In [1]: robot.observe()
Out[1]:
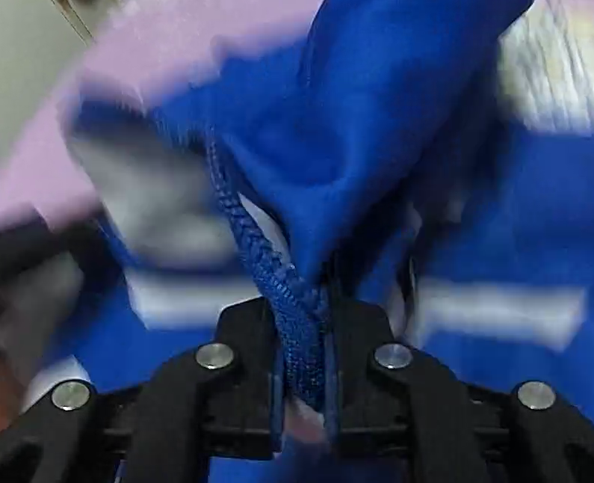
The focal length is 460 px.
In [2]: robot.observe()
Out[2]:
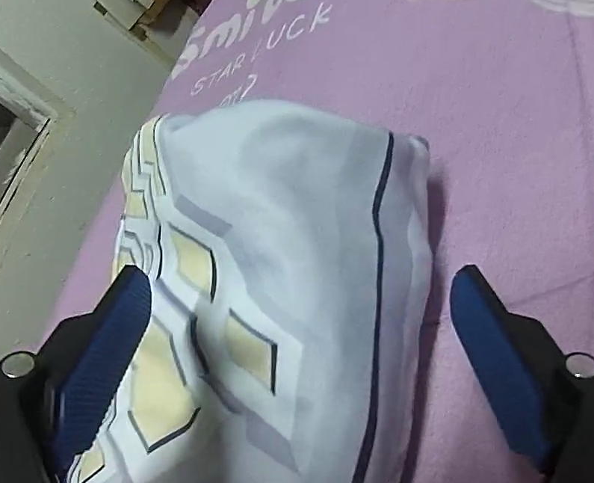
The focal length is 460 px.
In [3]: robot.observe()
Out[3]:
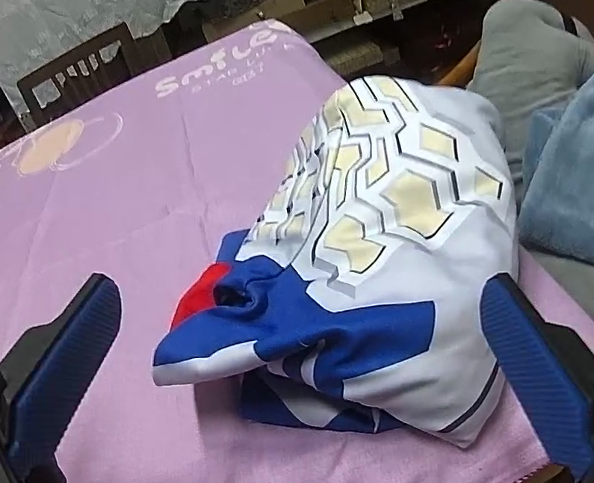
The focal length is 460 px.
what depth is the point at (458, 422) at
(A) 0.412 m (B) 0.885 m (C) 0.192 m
C
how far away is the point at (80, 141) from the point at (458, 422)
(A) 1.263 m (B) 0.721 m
B
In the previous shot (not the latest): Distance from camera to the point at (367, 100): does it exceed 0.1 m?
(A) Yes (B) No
A
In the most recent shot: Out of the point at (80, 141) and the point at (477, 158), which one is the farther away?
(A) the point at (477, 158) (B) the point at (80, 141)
B
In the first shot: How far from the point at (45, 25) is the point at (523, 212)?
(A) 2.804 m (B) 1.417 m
B
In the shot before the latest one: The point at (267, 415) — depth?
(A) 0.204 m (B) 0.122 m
B
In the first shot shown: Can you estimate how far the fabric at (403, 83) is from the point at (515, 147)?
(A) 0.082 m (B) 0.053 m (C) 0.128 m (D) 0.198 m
C
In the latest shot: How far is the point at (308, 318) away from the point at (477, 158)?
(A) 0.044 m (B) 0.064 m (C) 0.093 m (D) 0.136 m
D
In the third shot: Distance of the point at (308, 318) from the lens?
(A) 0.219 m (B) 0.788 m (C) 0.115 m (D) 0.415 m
A
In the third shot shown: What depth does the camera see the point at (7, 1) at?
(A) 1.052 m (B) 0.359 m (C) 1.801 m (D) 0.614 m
A
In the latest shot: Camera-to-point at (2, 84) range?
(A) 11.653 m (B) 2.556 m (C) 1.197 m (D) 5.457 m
C
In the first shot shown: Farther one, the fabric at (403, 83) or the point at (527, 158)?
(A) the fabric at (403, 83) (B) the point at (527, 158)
B
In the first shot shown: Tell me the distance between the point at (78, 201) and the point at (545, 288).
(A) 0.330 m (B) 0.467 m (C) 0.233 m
A
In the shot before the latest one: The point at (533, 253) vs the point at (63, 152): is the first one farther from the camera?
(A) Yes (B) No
B
